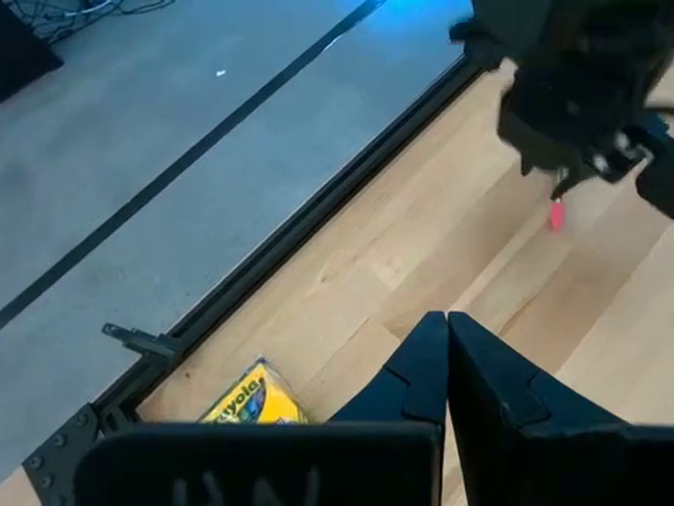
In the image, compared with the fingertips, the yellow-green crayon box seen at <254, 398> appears lower.
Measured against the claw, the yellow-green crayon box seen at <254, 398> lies left.
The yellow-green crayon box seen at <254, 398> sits 33 cm from the camera.
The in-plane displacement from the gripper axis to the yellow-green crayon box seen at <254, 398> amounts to 12 cm to the left and 16 cm down.
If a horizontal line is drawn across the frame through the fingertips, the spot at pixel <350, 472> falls below it.
